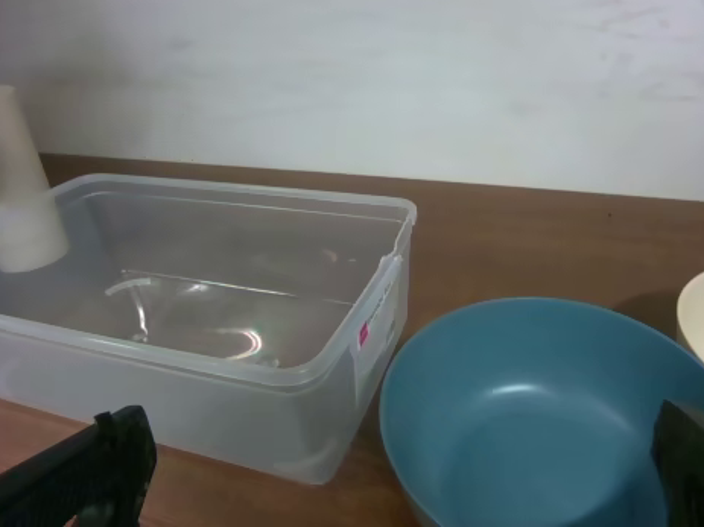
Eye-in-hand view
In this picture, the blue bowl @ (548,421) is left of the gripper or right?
Right.

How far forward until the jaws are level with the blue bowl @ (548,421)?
Approximately 0.157 meters.

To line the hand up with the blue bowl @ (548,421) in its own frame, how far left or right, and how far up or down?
Right 0.094 meters / down 0.146 meters.

